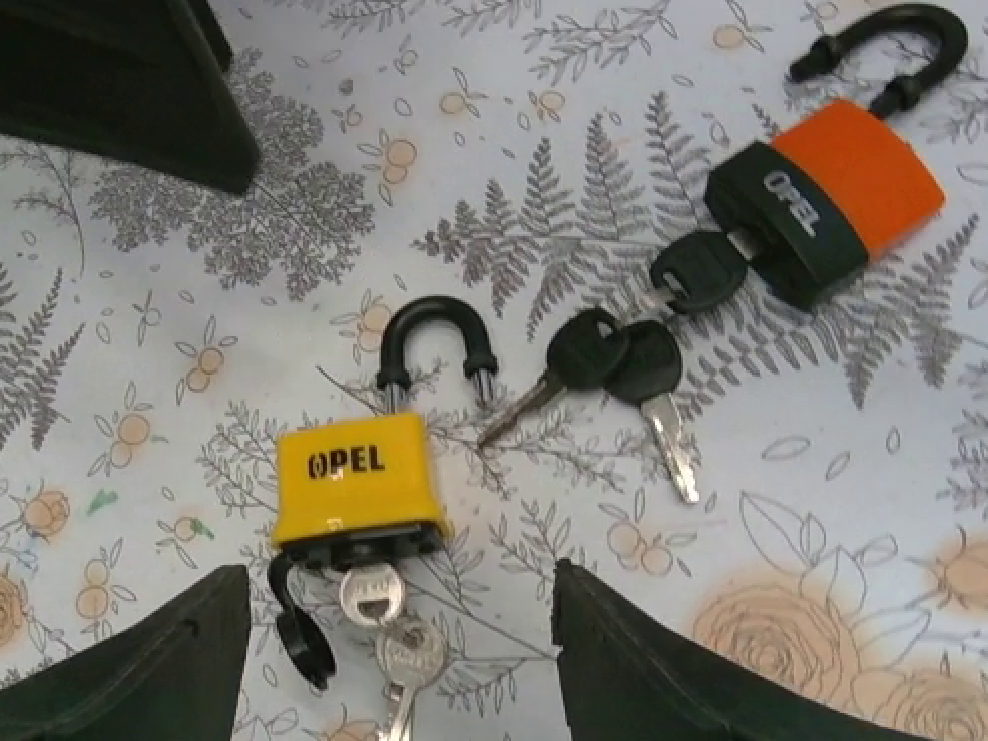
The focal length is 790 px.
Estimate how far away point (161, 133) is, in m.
0.176
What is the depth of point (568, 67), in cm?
25.5
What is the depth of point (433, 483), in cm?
22.0
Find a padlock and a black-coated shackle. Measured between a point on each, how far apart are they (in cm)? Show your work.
Padlock: pixel (828, 197), depth ≈ 20.0 cm
Black-coated shackle: pixel (934, 23), depth ≈ 21.8 cm
Difference in the image plane ≈ 6.8 cm
Depth difference = 21.8 - 20.0 = 1.8 cm
Total distance = √(difference in the image plane² + depth difference²) = √(6.8² + 1.8²) = 7.0 cm
